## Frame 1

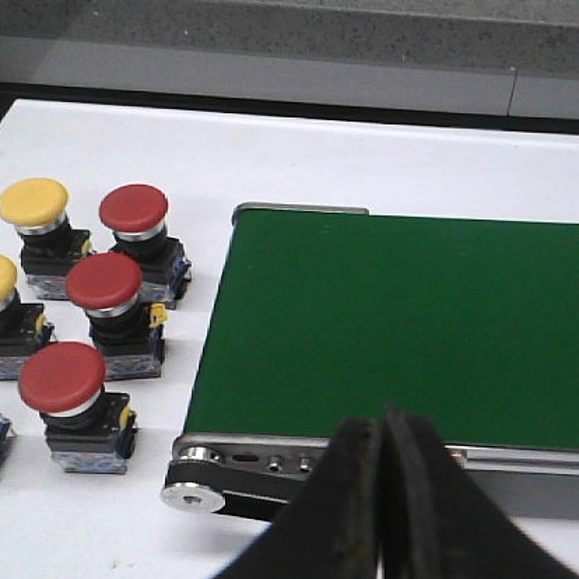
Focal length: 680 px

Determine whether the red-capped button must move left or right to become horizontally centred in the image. right
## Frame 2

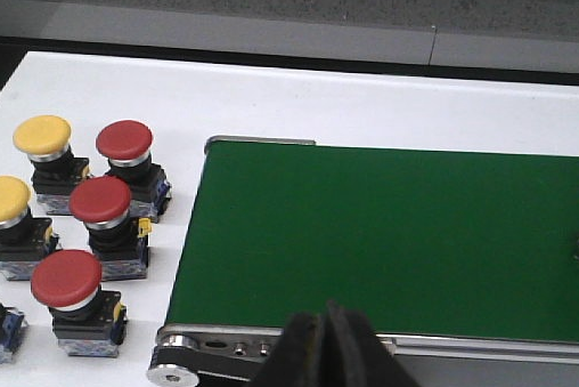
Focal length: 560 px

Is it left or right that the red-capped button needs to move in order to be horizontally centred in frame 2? right
